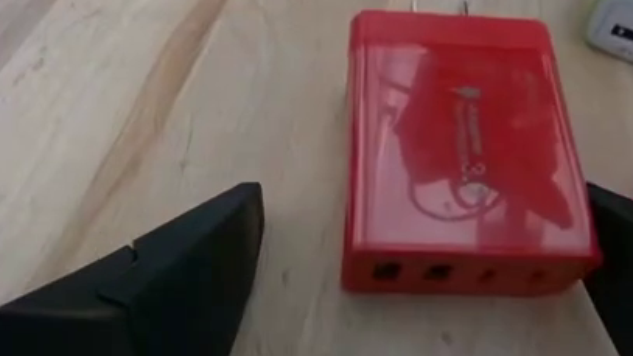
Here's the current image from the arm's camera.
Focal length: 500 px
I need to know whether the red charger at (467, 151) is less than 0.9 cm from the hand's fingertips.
no
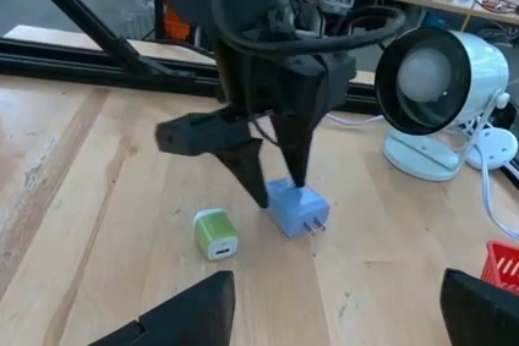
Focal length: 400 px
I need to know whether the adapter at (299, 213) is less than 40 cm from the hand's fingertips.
yes
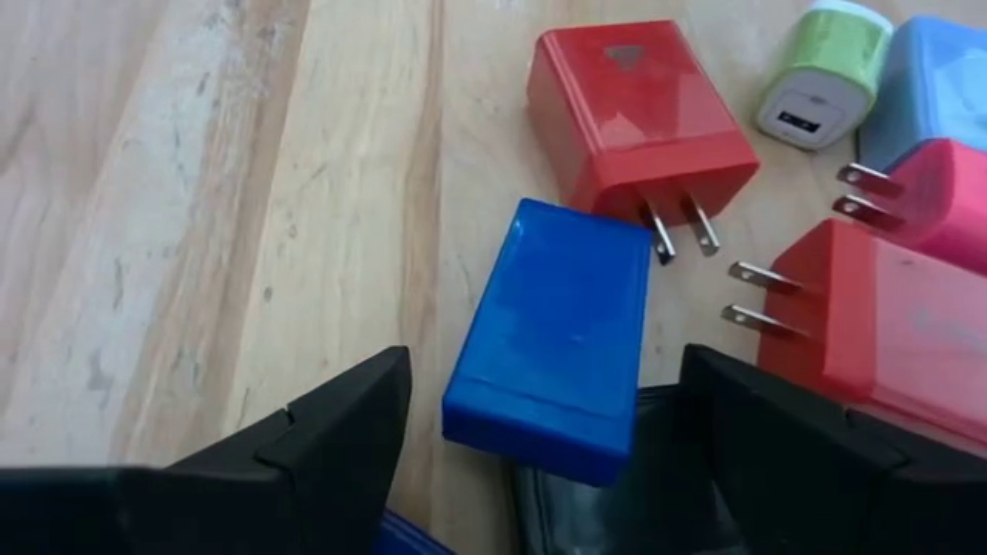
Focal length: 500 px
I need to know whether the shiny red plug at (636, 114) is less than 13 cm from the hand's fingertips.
yes
